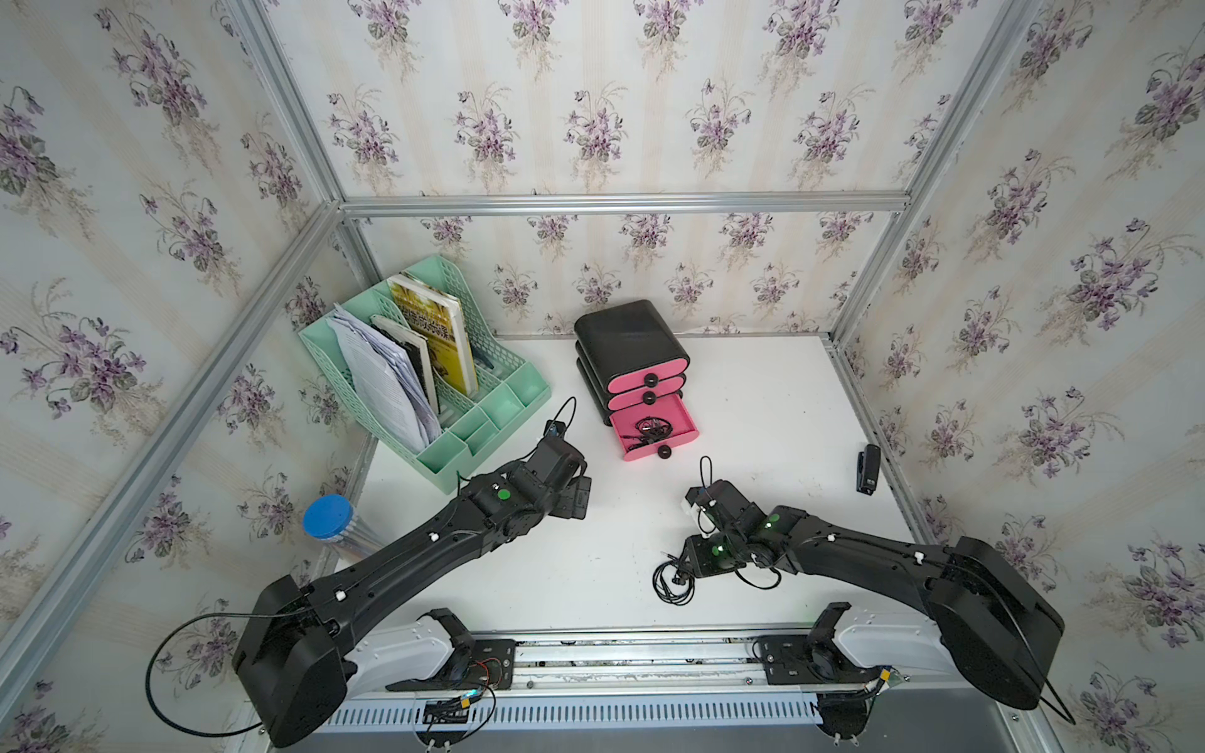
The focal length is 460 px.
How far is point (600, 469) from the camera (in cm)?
101.6
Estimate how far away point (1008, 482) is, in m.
0.774
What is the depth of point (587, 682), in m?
0.738
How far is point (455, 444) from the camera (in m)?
0.932
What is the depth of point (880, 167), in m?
0.934
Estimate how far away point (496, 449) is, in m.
1.002
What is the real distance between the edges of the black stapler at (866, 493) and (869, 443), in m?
0.105
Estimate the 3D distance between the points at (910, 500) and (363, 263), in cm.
132.2
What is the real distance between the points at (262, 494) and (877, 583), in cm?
92.6
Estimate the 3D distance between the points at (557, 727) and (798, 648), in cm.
40.8
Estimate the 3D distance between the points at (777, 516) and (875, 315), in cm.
73.9
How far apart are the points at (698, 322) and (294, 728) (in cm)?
109.9
